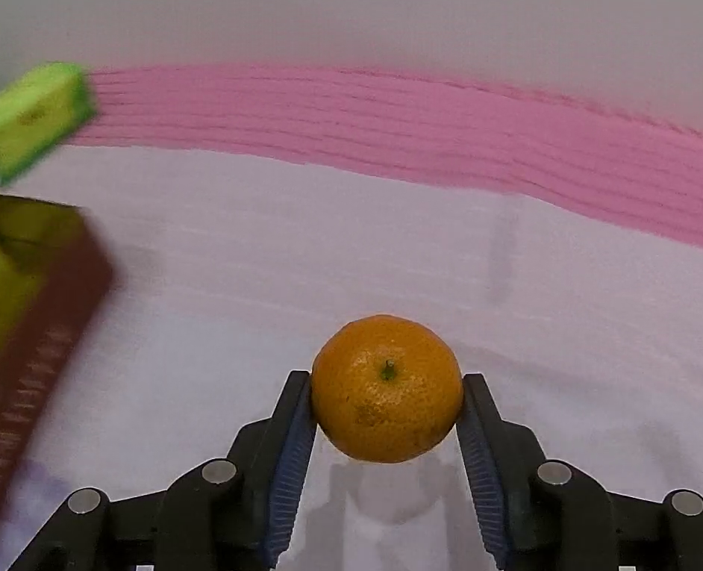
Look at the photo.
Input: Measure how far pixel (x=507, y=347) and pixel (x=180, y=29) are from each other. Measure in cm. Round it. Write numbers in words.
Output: forty-four centimetres
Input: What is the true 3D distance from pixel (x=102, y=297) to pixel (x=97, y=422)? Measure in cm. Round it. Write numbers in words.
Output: seven centimetres
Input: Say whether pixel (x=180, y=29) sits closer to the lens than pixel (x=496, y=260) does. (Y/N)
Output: N
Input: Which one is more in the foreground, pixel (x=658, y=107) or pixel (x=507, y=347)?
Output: pixel (x=507, y=347)
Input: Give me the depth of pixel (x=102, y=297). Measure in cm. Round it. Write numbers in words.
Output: twenty-four centimetres
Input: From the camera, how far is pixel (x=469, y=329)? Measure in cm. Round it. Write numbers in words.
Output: twenty-two centimetres
